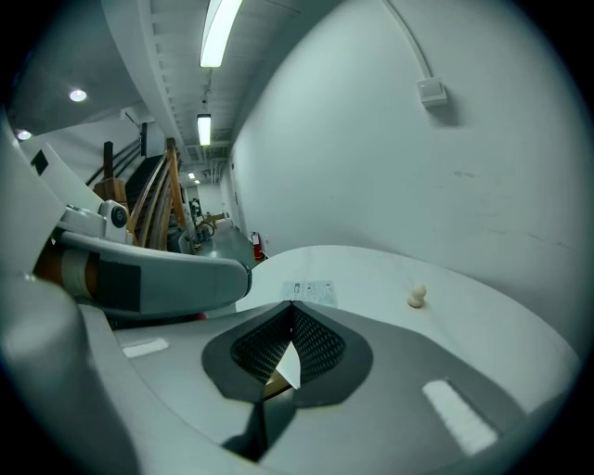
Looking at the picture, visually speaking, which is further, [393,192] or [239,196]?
[239,196]

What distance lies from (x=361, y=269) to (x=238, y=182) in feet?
9.618

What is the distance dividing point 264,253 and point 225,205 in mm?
2852

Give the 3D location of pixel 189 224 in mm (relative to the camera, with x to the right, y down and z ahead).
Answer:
(-2213, -197, 2571)

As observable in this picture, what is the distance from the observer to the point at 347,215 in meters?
0.670

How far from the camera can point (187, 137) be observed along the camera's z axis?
221.0 cm

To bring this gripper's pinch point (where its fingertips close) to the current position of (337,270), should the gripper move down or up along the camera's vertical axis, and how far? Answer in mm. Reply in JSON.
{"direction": "down", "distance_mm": 69}

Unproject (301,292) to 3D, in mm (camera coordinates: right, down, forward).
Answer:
(18, 158, 357)

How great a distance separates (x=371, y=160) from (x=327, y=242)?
0.516 meters

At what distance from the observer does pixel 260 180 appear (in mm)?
1579

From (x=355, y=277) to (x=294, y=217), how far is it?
0.785 m

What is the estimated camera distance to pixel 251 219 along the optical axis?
2284 mm

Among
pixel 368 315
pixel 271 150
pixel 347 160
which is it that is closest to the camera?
pixel 368 315

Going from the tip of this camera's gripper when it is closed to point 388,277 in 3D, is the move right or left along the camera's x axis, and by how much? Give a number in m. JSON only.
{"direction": "right", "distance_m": 0.288}

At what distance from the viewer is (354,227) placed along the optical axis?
65.1 cm

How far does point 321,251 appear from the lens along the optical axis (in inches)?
23.20

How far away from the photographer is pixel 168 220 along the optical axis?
5.520 feet

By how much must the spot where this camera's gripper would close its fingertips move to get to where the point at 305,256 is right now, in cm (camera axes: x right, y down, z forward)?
(5.3, 4.1, 45.5)

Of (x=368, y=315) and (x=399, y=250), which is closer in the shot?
(x=368, y=315)

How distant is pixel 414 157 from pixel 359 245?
437 millimetres

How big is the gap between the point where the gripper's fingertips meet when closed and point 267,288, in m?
0.313

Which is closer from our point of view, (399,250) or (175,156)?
(399,250)

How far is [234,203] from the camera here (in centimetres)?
355.6

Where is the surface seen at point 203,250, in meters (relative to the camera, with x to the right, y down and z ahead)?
(-1.924, 0.355, 2.671)

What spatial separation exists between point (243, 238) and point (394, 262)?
3143 millimetres

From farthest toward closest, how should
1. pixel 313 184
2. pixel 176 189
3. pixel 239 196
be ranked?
1. pixel 239 196
2. pixel 176 189
3. pixel 313 184

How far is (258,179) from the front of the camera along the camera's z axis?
5.365 feet
